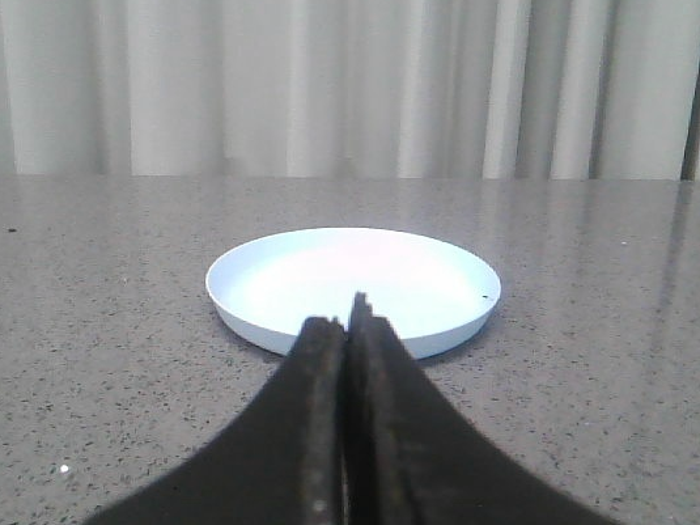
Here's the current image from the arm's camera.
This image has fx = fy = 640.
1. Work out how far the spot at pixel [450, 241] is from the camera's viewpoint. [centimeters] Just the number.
54.6
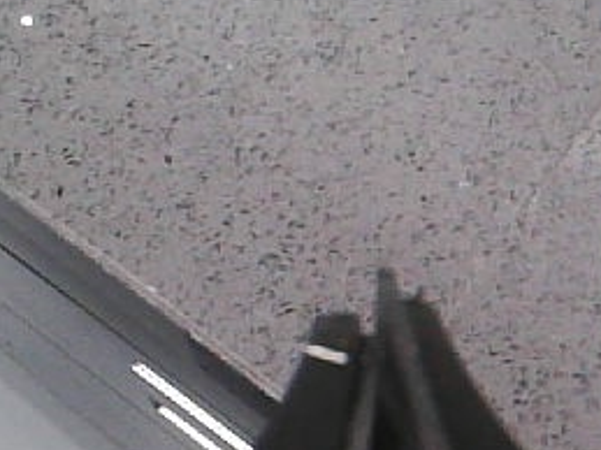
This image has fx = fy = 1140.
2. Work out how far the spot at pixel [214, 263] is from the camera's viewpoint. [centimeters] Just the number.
35.3
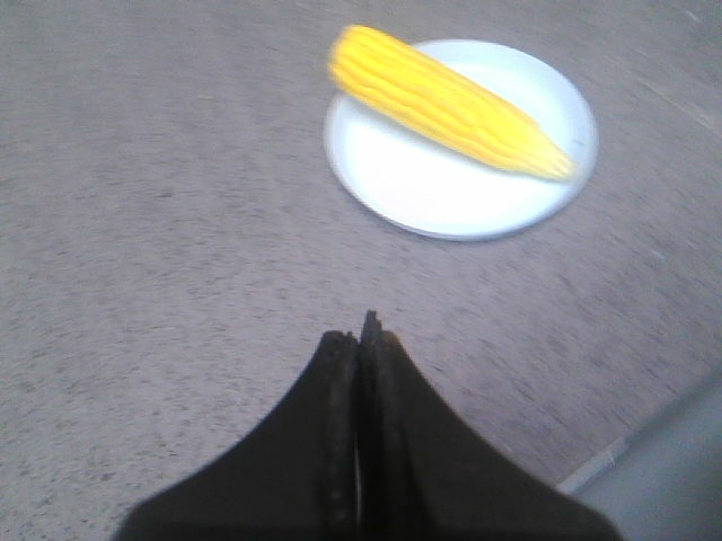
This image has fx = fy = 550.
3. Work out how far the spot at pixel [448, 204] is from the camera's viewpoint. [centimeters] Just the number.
37.7
